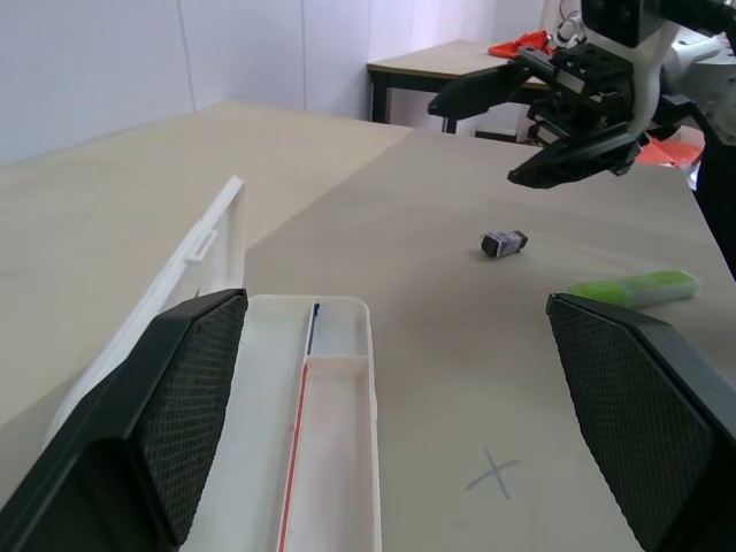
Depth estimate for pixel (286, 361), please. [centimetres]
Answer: approximately 25.8 cm
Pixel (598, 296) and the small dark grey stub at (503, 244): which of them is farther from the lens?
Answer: the small dark grey stub at (503, 244)
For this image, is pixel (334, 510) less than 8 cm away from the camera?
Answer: no
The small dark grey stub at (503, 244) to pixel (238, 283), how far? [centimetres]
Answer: approximately 20.9 cm
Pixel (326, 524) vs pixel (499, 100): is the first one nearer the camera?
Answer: yes
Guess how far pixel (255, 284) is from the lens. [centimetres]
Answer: approximately 32.3 cm
